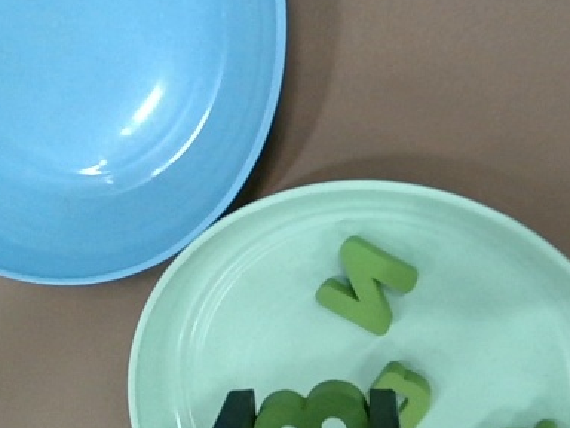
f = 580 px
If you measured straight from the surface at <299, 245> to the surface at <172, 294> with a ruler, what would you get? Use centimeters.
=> Close to 5.5 cm.
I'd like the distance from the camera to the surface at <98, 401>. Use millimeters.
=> Roughly 293 mm.
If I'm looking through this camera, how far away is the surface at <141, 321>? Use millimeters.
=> Approximately 237 mm.
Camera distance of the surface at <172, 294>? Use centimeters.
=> Roughly 23.8 cm.
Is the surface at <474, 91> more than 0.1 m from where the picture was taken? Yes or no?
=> Yes.
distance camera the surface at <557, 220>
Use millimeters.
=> Its depth is about 209 mm.
